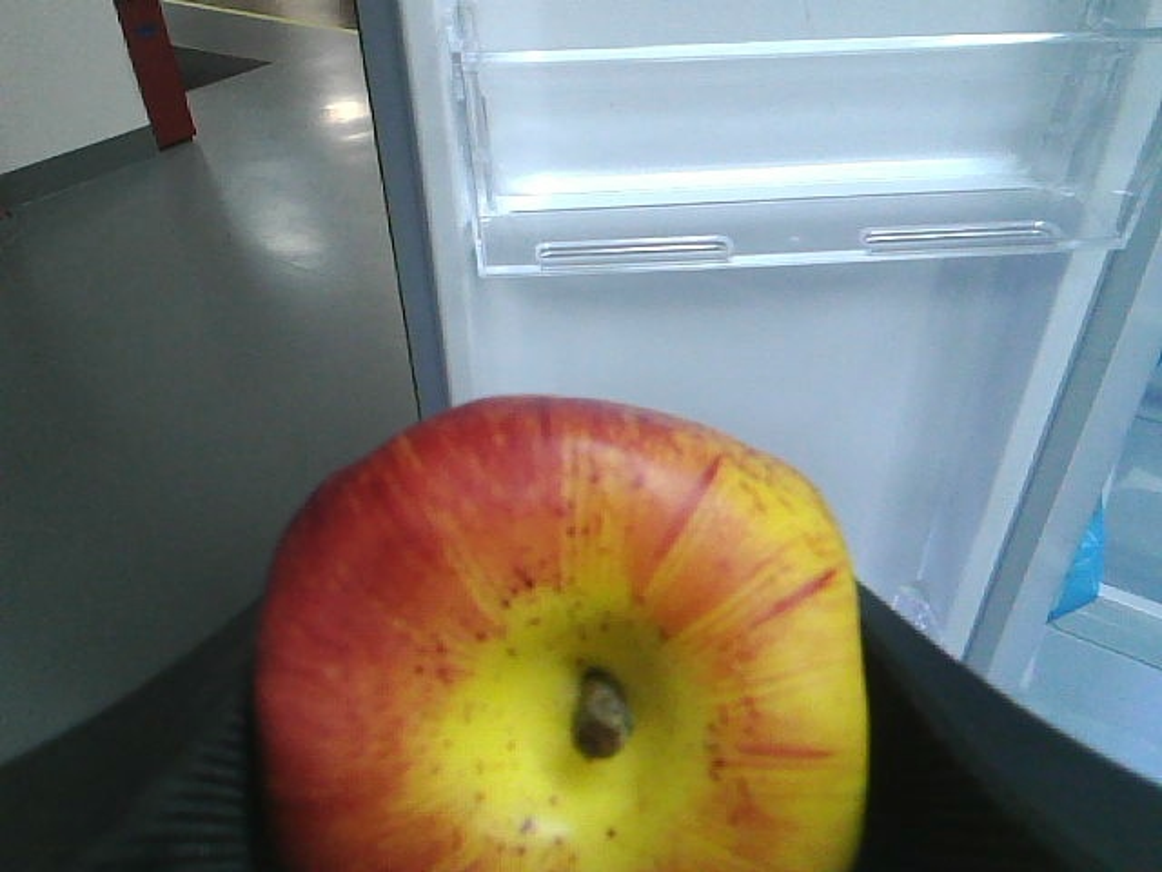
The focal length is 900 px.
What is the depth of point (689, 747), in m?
0.085
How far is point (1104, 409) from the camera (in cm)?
49.4
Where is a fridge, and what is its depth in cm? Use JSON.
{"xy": [845, 235], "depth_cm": 38.3}
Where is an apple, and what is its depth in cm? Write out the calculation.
Location: (558, 640)
Endpoints: (260, 634), (857, 634)
Span in the image = 857 - 260 = 597 px
True span ≈ 5.9 cm
Distance from the camera = focal length · true span / span in the image = 900 · 5.9 / 597 = 8.9 cm
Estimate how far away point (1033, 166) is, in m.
0.424
